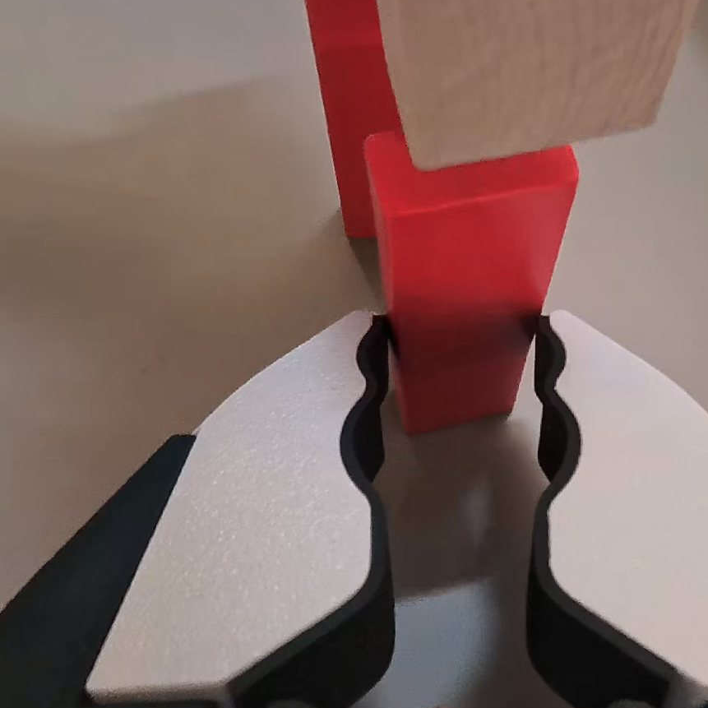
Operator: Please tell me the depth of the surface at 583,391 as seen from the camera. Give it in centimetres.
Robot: 9.8 centimeters
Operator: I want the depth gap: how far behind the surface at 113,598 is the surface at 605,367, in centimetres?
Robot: 2.7 centimeters
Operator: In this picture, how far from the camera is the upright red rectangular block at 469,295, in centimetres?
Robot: 11.5 centimeters
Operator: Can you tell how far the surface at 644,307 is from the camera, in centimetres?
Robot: 17.9 centimeters
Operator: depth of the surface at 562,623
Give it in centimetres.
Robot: 6.8 centimeters
